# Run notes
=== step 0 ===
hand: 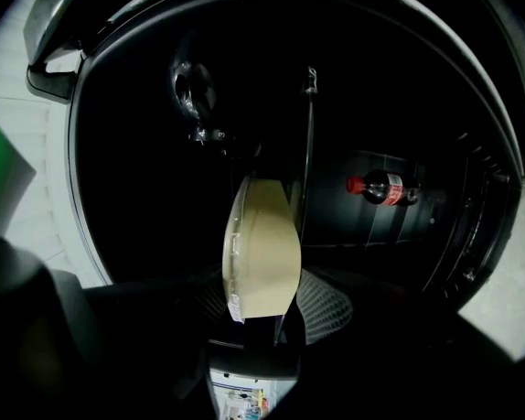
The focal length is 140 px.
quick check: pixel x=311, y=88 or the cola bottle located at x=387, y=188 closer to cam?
Pixel x=311, y=88
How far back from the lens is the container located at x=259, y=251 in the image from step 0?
~8.4 centimeters
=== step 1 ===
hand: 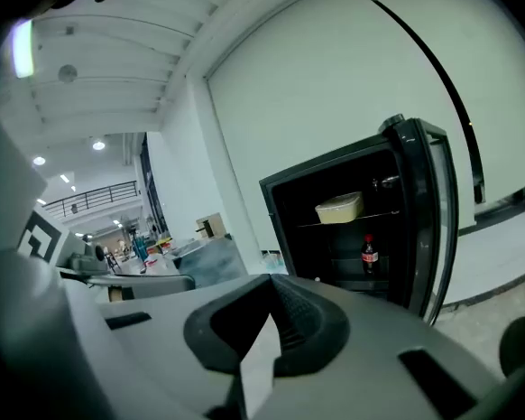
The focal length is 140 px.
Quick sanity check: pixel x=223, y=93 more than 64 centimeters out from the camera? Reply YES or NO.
YES
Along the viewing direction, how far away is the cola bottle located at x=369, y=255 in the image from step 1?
~38.6 centimeters
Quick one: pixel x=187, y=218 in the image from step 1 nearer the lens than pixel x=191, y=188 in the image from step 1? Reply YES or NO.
NO
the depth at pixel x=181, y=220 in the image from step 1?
~200.0 centimeters
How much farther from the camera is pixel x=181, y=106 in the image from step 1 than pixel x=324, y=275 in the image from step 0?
126.4 centimeters
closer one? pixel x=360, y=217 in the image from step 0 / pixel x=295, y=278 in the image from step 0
Pixel x=295, y=278 in the image from step 0
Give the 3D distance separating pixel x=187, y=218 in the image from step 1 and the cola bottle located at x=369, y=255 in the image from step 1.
~201.1 centimeters
